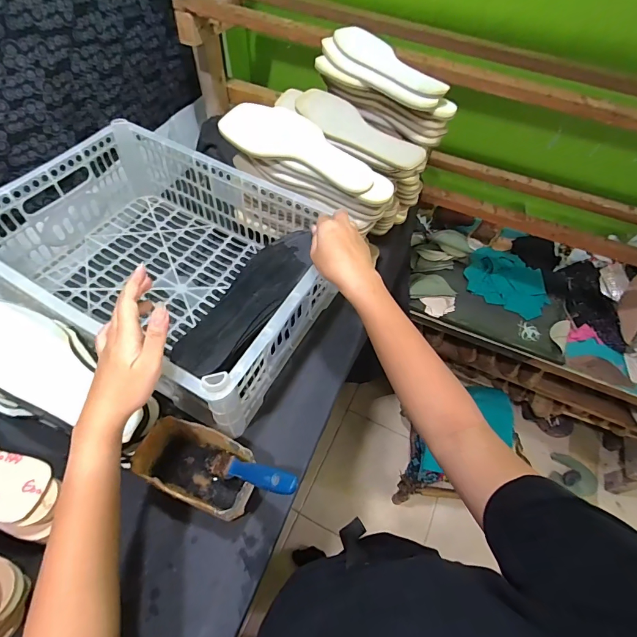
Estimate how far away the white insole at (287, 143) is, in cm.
54.0
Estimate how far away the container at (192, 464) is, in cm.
43.2
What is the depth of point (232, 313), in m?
0.467
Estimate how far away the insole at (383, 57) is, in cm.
59.7
